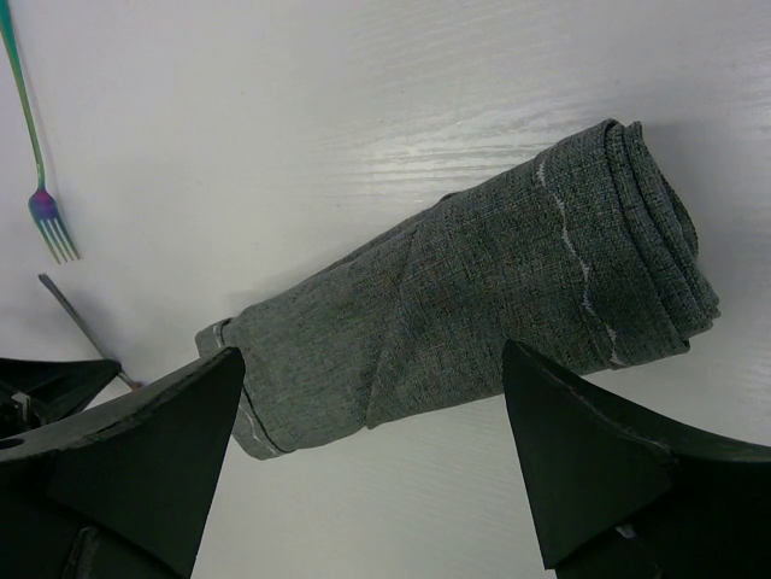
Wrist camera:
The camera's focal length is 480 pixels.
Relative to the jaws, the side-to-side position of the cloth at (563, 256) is 65 mm to the right.
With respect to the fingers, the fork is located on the left.
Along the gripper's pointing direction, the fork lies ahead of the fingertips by 225 mm.
